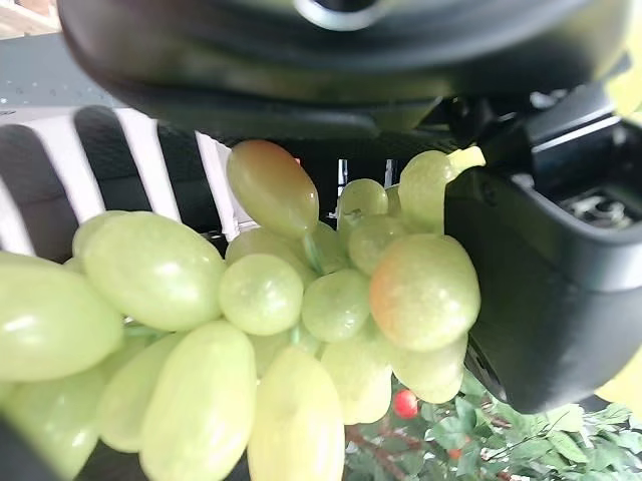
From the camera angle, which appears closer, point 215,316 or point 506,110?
point 506,110

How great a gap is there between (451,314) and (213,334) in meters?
0.06

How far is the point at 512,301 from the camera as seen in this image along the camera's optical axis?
0.06 m

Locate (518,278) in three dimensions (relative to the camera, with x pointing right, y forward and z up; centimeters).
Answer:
(3.6, 6.1, -0.5)

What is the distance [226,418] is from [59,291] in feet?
0.14

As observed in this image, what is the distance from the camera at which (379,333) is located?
8.6cm

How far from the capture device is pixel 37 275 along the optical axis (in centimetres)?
6.1

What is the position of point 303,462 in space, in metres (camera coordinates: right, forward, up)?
(-0.007, 0.064, -0.044)

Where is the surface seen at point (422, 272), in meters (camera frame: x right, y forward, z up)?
(0.018, 0.066, -0.005)

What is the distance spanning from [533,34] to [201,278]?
7.6cm

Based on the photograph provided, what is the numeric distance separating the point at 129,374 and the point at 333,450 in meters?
0.05

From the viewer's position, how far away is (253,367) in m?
0.07

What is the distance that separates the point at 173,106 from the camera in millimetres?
54

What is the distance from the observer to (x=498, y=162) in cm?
6.1

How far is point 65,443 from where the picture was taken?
0.07 metres

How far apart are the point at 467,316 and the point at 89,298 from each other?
8.3 centimetres

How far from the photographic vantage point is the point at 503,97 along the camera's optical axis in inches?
2.09

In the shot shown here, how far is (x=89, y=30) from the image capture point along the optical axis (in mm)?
42
